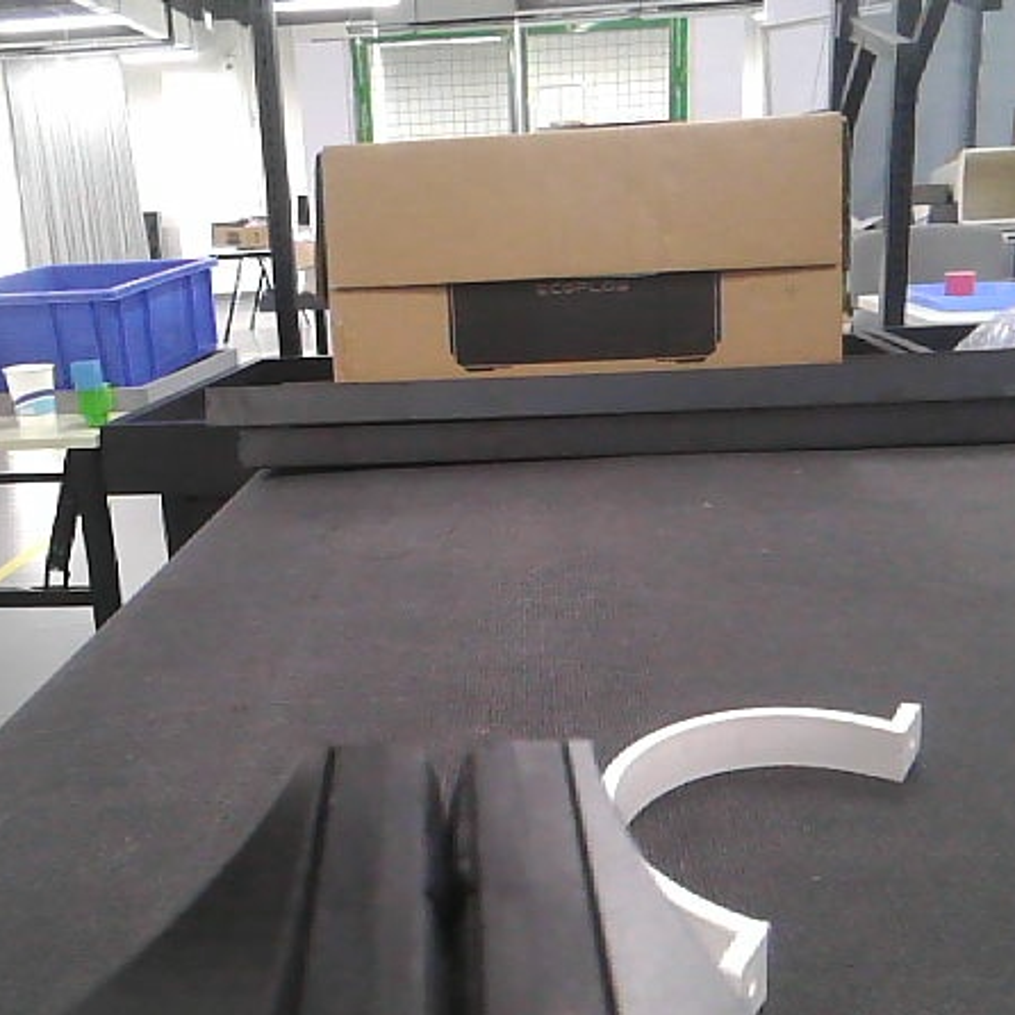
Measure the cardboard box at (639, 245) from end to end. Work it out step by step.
Physical size ~ 45.6 cm
Opposite edges: (327, 259), (843, 237)
Apparent size = sqrt((843 - 327)**2 + (259 - 237)**2) = 516 px
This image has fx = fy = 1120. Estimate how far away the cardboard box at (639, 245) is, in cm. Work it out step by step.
Distance from the camera = focal length * physical size / apparent size = 1120 * 45.6 / 516 = 99.0 cm
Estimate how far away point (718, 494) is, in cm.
87.7
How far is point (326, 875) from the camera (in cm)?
8.9
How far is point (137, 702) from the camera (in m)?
0.59
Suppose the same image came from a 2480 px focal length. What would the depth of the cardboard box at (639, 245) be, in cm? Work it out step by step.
Distance from the camera = focal length * physical size / apparent size = 2480 * 45.6 / 516 = 219.2 cm
